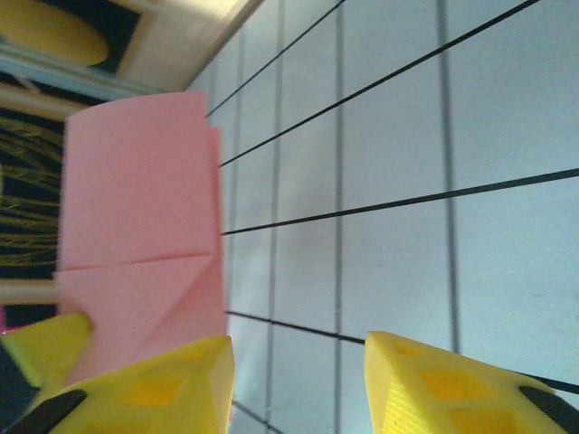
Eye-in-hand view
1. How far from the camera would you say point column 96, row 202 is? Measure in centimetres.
around 21.5 centimetres
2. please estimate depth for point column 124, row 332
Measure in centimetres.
around 20.6 centimetres
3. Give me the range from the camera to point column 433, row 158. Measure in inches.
around 9.2 inches
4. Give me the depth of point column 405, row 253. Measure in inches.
around 9.6 inches
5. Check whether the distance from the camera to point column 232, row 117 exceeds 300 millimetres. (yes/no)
yes
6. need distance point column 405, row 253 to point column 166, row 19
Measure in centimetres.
around 53.6 centimetres
